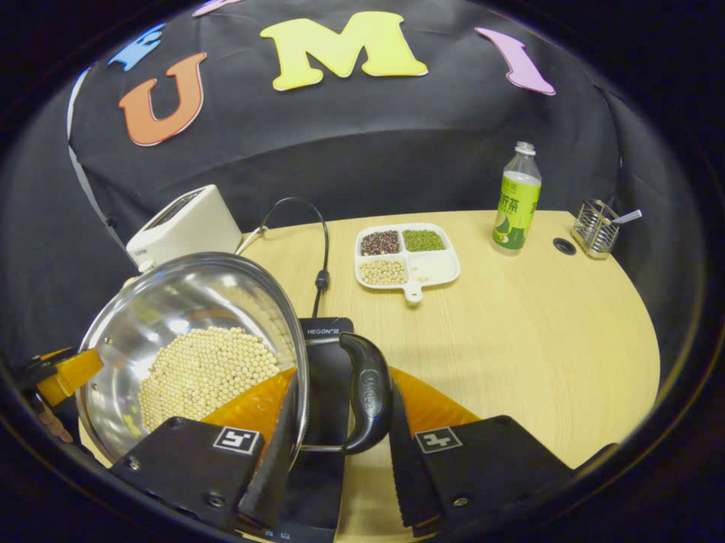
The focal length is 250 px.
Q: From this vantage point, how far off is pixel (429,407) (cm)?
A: 8.9 centimeters
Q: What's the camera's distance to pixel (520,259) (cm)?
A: 35.7 centimeters
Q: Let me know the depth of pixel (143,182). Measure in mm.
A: 430 millimeters
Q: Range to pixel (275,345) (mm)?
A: 183 millimeters
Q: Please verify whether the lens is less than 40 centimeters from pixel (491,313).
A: yes
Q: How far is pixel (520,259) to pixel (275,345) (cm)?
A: 40.0 centimeters
